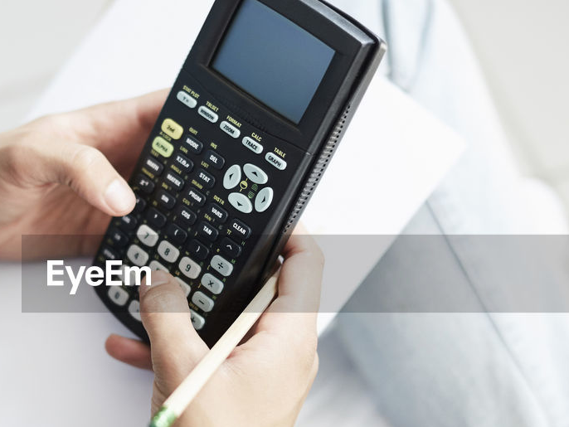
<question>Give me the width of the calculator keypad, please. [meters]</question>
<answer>0.063 m</answer>
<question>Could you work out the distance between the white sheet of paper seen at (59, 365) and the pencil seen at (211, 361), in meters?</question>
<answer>0.111 m</answer>
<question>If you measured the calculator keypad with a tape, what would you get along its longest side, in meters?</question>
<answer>0.106 m</answer>
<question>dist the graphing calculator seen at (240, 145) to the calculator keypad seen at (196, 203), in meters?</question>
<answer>0.035 m</answer>
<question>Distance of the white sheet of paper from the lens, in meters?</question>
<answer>0.464 m</answer>
